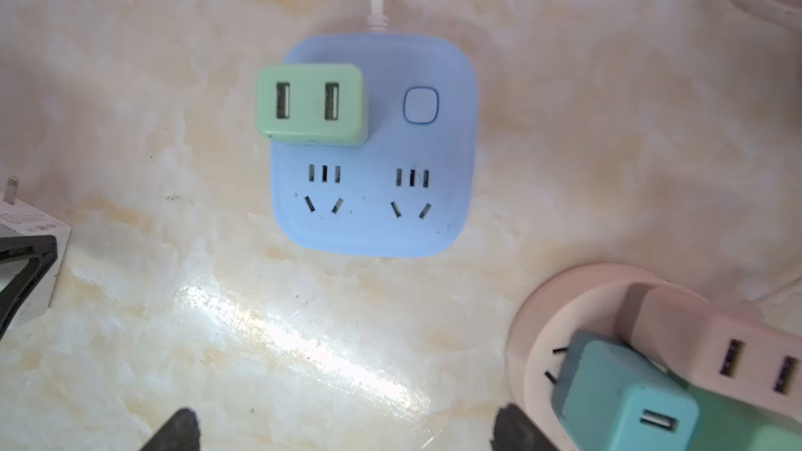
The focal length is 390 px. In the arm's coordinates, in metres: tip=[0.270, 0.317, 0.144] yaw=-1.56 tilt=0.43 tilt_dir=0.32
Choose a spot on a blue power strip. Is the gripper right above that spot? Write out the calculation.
Blue power strip: at (393, 200)
Where the gripper would land: (370, 287)
Offset right in the image ≈ 0.013 m
Offset up in the image ≈ 0.047 m
Image right, in the arm's axes = (cos(yaw), sin(yaw)) = (cos(-1.56), sin(-1.56)) = (0.011, -1.000)
Image up, in the arm's axes = (-sin(yaw), cos(yaw)) = (1.000, 0.011)
Move = offset right × image right + offset up × image up = 0.013 × (0.011, -1.000) + 0.047 × (1.000, 0.011) = (0.047, -0.012) m
Goal = tip + move = (0.270, 0.317) + (0.047, -0.012) = (0.317, 0.305) m
Length of the move = √(0.047² + (-0.012)²) = 0.049 m
Lined up (within 0.02 m)? 0.049 ≥ 0.02, so no
